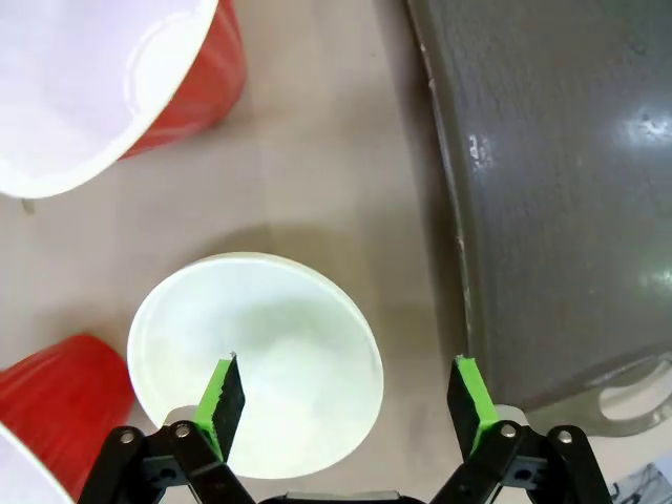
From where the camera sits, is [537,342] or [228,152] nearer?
[228,152]

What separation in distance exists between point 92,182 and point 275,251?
110 millimetres

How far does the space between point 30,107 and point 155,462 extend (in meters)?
0.12

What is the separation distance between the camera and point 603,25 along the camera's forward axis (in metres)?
0.15

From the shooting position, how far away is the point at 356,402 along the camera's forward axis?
0.16 metres

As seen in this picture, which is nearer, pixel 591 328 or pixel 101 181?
pixel 101 181

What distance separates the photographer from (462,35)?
0.504 ft

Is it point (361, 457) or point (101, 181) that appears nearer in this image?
point (101, 181)

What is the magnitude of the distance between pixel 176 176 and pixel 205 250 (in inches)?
1.57

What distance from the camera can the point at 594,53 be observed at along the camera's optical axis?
152mm

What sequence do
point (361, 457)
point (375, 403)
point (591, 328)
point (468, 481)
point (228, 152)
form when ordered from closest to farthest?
point (468, 481)
point (375, 403)
point (228, 152)
point (591, 328)
point (361, 457)

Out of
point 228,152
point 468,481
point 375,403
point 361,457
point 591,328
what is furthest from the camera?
point 361,457

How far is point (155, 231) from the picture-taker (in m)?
0.18

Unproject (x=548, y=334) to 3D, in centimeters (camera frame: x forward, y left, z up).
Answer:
(19.6, -12.4, -4.4)

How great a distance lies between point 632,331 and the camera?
0.650 feet

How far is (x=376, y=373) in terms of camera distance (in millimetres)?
148

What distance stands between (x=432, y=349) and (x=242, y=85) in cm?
16.6

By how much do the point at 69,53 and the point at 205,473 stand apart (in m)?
0.16

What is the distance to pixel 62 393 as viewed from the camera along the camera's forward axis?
0.14m

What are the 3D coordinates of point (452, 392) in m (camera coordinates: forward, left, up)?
(0.126, -0.041, -0.047)

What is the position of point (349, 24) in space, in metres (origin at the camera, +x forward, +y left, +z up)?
(0.155, -0.006, 0.111)

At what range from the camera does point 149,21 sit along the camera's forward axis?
150mm

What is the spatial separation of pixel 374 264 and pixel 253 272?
0.216ft
